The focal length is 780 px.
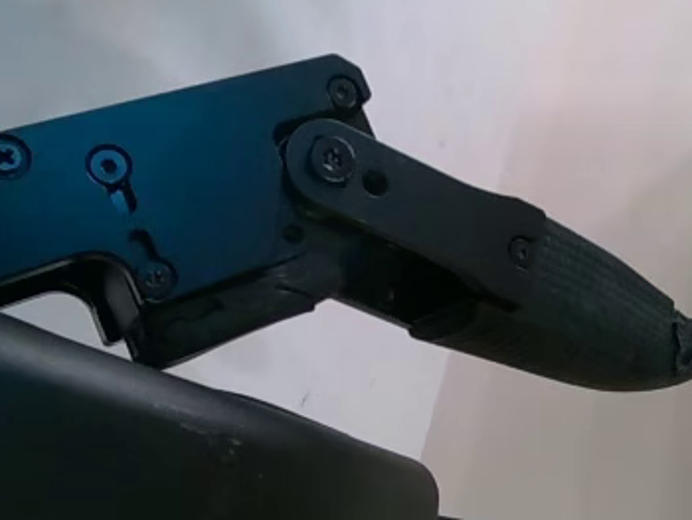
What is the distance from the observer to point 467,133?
572mm

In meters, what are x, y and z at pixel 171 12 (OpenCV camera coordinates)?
(-0.068, -0.097, 0.308)

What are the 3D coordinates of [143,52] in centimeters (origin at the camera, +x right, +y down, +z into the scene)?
(-7.6, -7.8, 29.7)

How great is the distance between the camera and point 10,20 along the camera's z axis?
0.817 ft

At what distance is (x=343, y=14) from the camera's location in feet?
1.369

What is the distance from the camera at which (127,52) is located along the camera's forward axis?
0.955 ft

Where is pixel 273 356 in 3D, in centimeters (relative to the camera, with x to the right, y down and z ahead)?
(-3.5, 4.8, 38.8)

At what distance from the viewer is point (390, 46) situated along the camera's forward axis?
18.26 inches

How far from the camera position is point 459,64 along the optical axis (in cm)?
55.4

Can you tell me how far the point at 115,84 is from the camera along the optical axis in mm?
286

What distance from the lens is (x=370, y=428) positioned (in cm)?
48.3

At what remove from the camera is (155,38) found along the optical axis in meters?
0.302
